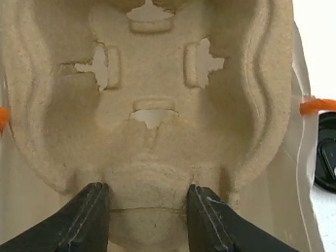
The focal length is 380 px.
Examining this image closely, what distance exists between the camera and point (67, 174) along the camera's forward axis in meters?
0.150

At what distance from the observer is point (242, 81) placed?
142 mm

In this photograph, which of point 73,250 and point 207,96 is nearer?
point 73,250

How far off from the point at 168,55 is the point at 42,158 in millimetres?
73

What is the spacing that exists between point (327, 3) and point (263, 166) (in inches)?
15.36

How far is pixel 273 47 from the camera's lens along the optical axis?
13.7cm

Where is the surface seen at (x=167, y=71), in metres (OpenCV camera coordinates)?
(-0.001, -0.025, 0.179)

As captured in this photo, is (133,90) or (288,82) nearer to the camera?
(288,82)

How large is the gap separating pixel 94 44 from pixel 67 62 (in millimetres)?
21

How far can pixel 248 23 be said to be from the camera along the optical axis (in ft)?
0.458

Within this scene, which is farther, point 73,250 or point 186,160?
point 186,160

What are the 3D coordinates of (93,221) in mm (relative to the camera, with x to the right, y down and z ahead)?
(-21, 27, 108)

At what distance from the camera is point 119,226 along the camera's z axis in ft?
0.480

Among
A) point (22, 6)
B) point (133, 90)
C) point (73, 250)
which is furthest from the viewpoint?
point (133, 90)

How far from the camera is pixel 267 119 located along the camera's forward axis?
14.1cm

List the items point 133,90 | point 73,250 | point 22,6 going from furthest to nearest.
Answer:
1. point 133,90
2. point 22,6
3. point 73,250

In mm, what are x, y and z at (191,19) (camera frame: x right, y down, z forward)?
(10, -47, 170)

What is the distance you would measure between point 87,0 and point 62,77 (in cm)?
3.5

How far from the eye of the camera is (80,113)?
16.8 cm

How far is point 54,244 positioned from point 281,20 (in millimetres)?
103

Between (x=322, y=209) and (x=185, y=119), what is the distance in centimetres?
30.7

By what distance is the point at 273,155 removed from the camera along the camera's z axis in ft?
0.469

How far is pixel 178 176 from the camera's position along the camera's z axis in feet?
0.477
